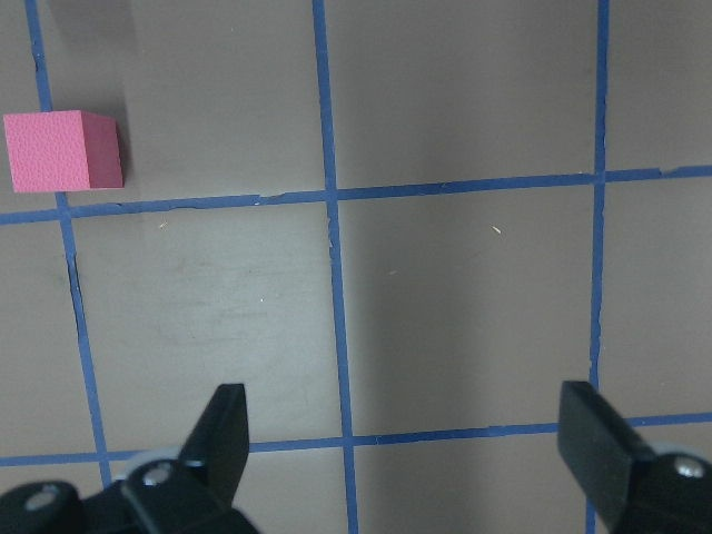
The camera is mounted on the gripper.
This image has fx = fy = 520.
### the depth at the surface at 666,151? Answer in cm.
46.0cm

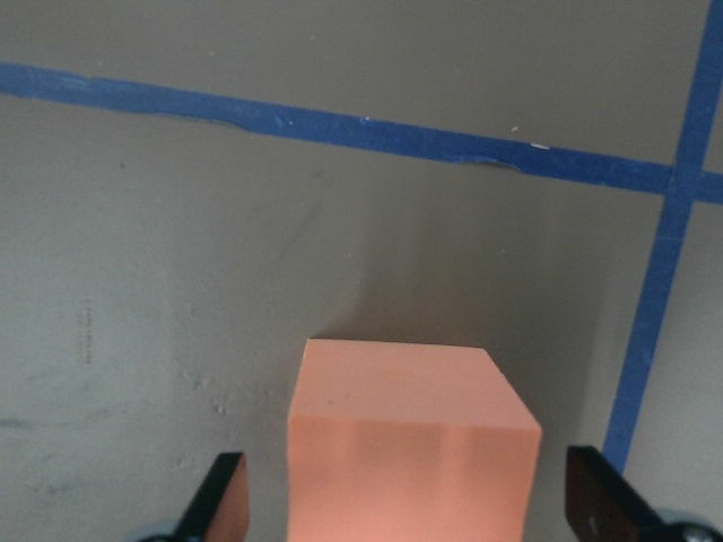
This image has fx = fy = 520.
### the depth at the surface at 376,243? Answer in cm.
17.8cm

